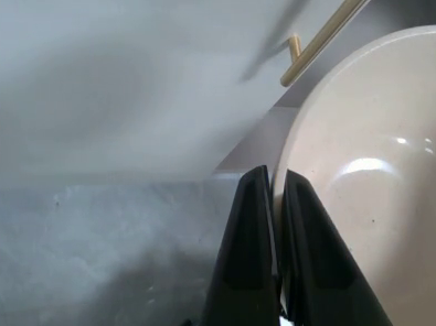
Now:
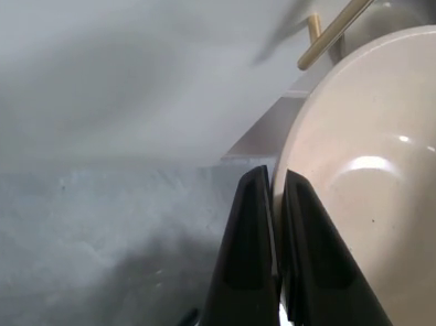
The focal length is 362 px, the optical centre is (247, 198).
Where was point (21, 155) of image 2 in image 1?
[17, 172]
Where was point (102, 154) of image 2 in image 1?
[96, 170]
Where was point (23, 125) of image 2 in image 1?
[20, 141]
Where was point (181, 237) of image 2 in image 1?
[174, 251]
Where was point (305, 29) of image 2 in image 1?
[286, 49]
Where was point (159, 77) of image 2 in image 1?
[151, 94]
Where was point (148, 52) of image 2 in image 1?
[141, 71]
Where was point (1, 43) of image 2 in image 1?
[3, 64]
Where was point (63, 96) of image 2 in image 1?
[60, 113]
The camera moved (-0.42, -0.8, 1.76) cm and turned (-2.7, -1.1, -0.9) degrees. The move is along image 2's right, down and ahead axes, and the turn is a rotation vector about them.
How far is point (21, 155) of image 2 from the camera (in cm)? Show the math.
In image 1: (17, 172)
Lens distortion: small
Corrected for the turn = (17, 172) rotated by (2.7, 1.1, 0.9) degrees = (26, 152)
Shift in x = 26 - 21 = 5 px, too small to triangulate
Depth ~ 54.1 cm
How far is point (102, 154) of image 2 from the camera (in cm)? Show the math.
In image 1: (96, 170)
Lens distortion: small
Corrected for the turn = (96, 170) rotated by (2.7, 1.1, 0.9) degrees = (104, 151)
Shift in y = 151 - 154 = -3 px, too small to triangulate
Depth ~ 58.6 cm
